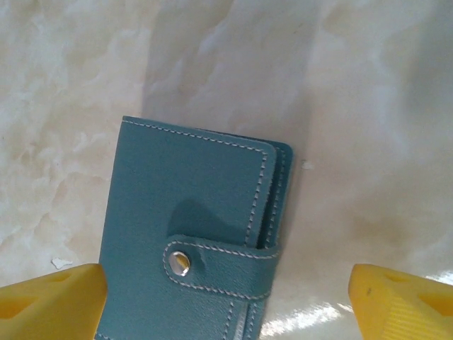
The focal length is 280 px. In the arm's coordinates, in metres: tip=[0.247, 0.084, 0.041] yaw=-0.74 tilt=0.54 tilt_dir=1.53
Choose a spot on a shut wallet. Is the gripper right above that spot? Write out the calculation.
Shut wallet: pixel (185, 199)
Spot straight below the gripper: (241, 263)
Gap right in the picture ≈ -0.024 m
Gap up in the picture ≈ 0.024 m
Picture right, in the arm's axes = (cos(yaw), sin(yaw)) = (cos(-0.74), sin(-0.74)) = (0.738, -0.674)
Picture up, in the arm's axes = (-sin(yaw), cos(yaw)) = (0.674, 0.738)
Move = gap right × picture right + gap up × picture up = -0.024 × (0.738, -0.674) + 0.024 × (0.674, 0.738) = (-0.002, 0.034) m
Target = tip + move = (0.247, 0.084) + (-0.002, 0.034) = (0.245, 0.118) m
Length of the move = √((-0.002)² + 0.034²) = 0.034 m
Lined up (within 0.02 m)? 0.034 ≥ 0.02, so no
